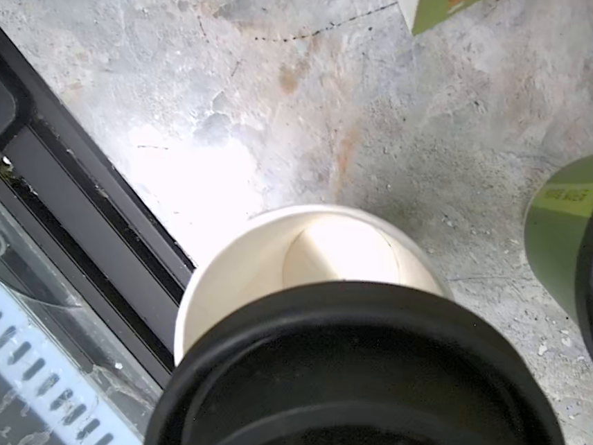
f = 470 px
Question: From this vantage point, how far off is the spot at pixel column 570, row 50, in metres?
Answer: 0.215

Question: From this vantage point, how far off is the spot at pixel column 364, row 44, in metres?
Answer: 0.231

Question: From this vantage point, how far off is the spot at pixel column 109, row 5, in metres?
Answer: 0.249

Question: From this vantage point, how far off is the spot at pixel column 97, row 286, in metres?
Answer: 0.264

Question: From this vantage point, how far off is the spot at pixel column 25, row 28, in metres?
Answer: 0.257

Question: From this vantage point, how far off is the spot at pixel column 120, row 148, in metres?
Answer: 0.256

